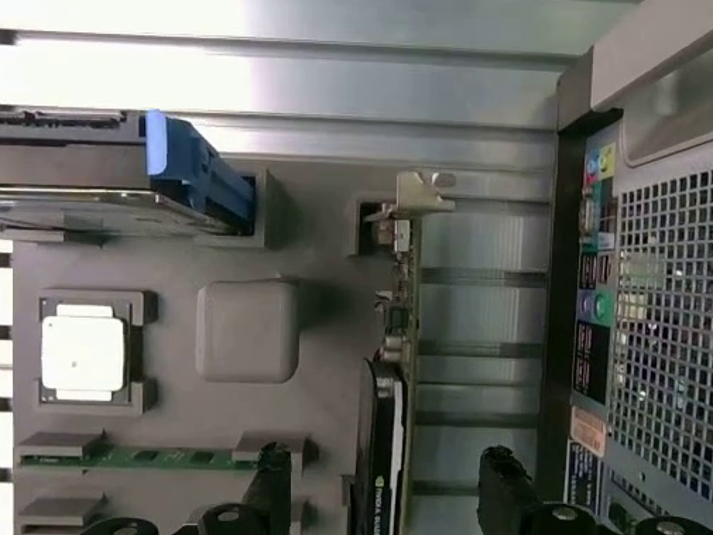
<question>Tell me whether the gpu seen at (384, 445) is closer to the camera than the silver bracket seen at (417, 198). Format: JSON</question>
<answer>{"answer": false}</answer>
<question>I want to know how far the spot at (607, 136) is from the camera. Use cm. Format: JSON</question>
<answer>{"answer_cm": 26.6}</answer>
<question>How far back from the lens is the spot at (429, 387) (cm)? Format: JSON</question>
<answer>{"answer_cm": 30.5}</answer>
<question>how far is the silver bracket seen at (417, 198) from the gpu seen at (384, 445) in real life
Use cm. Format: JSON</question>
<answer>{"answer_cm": 10.4}</answer>
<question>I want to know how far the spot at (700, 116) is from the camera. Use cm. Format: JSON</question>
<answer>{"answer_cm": 20.4}</answer>
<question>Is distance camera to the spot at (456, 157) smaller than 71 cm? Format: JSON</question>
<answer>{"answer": true}</answer>
